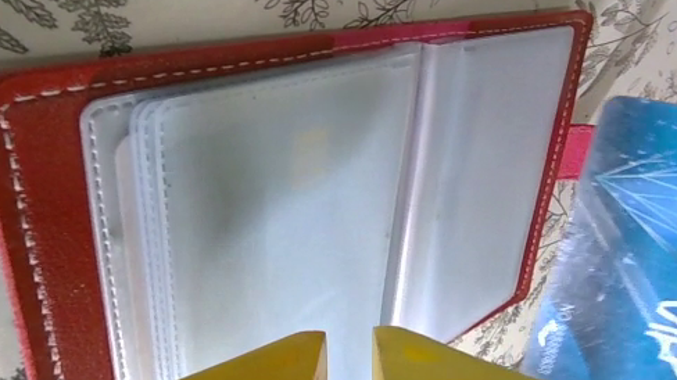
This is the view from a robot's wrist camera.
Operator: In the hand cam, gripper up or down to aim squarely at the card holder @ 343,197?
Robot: Up.
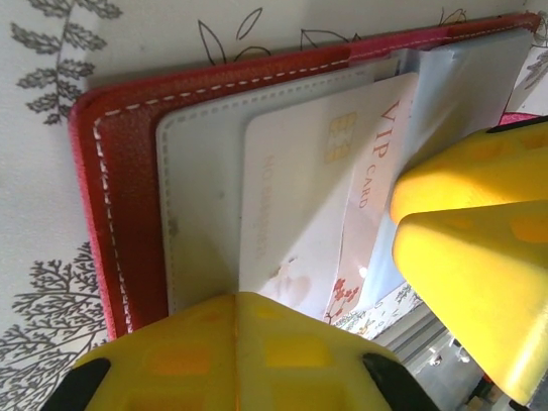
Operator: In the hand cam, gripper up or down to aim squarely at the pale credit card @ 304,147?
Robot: Up.
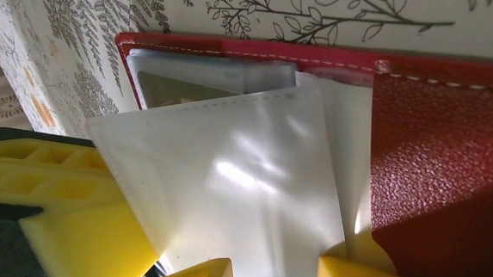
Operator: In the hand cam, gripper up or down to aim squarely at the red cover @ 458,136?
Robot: Up.
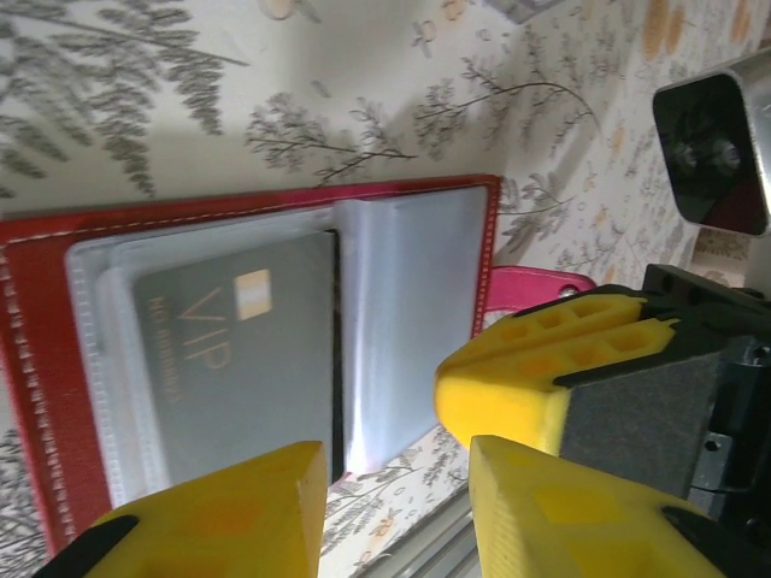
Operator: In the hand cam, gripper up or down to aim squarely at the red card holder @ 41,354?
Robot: Up.
